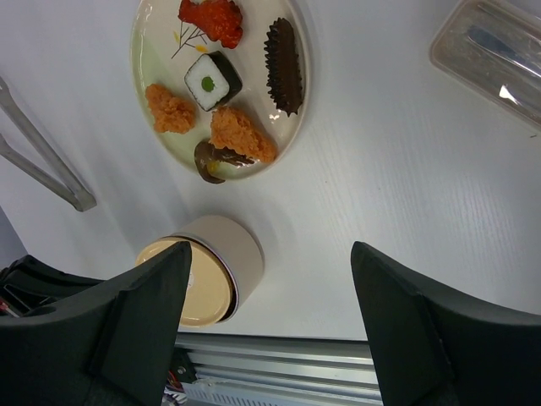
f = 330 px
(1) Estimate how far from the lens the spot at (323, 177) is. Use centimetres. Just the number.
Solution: 32.4
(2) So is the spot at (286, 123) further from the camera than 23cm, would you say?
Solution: yes
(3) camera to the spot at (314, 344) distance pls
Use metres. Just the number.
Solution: 0.419
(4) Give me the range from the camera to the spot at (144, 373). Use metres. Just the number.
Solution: 0.098
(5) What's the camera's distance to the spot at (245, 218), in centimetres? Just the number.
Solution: 38.8
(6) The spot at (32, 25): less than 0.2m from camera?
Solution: no
